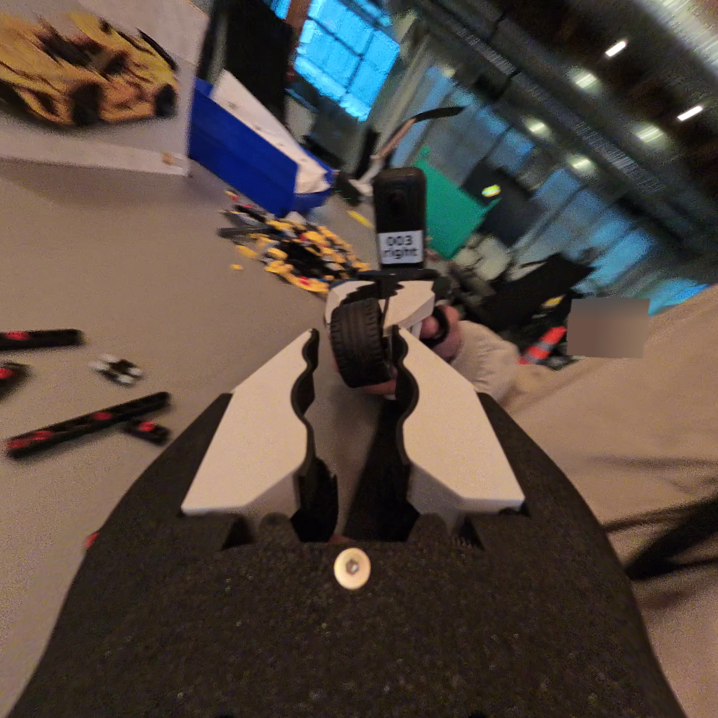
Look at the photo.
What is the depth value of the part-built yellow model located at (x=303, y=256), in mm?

The camera is 444 mm from the part-built yellow model located at (x=303, y=256).

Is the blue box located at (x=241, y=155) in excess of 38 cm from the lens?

Yes

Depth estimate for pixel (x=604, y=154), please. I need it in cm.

Depth: 424.5 cm.

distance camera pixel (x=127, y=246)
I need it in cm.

28.6 cm or so.

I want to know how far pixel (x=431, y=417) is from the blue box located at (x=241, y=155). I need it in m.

About 0.615 m.

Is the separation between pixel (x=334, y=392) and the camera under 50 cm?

Yes

